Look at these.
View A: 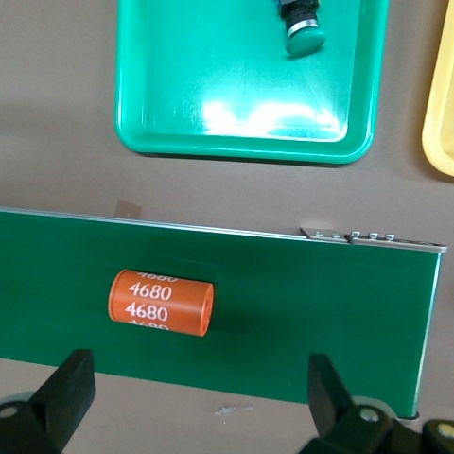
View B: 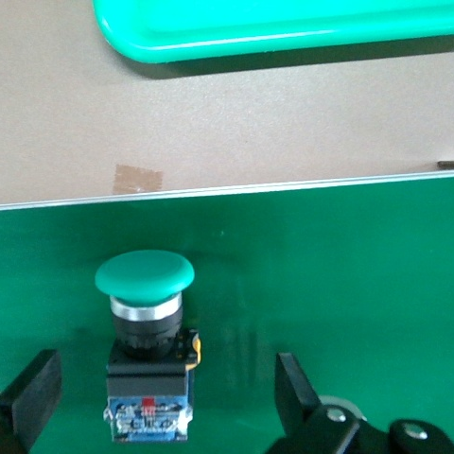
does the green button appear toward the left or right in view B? left
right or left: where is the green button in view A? right
